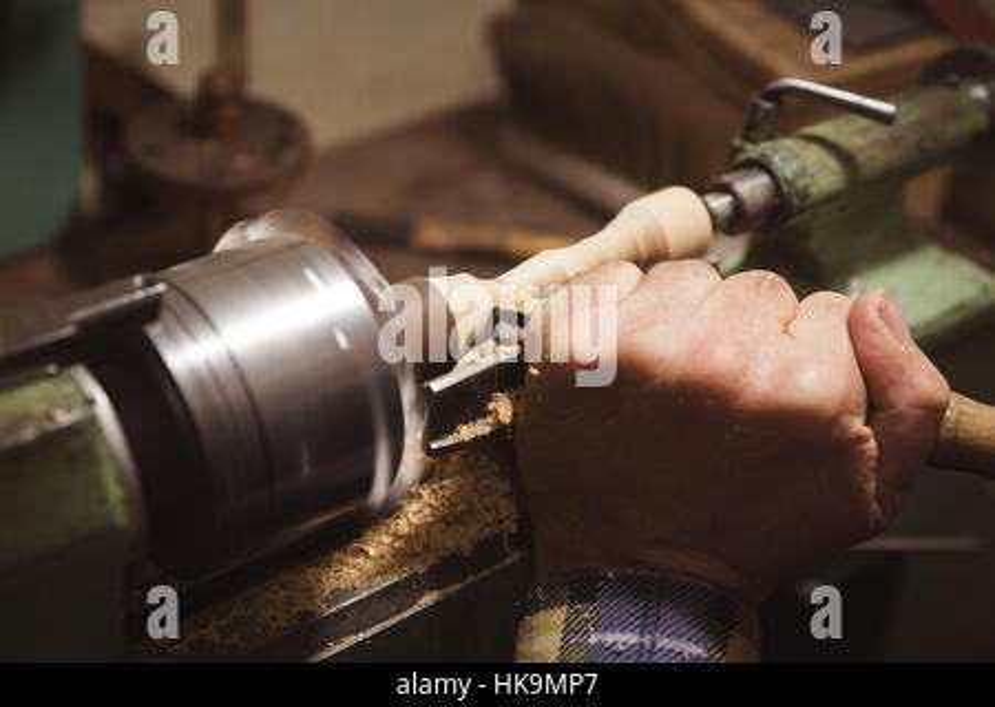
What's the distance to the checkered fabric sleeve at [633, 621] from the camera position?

roughly 727 mm

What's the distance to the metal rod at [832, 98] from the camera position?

roughly 873 mm

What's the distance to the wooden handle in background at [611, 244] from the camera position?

roughly 809 mm

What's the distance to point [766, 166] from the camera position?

roughly 875 mm

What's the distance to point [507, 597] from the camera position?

roughly 800 mm

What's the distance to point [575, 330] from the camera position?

roughly 723 mm

